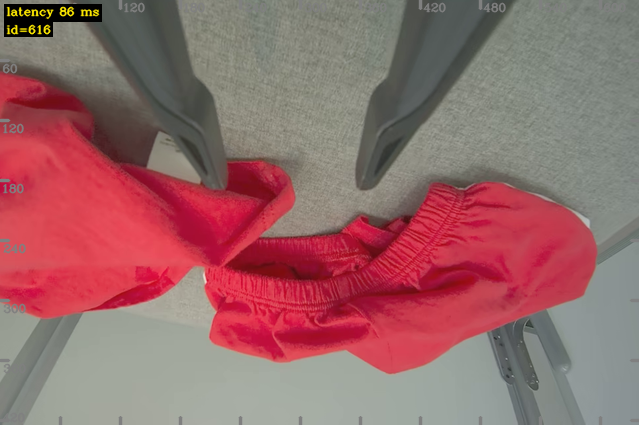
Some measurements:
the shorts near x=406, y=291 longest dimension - 247 mm.
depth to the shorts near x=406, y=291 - 185 mm.
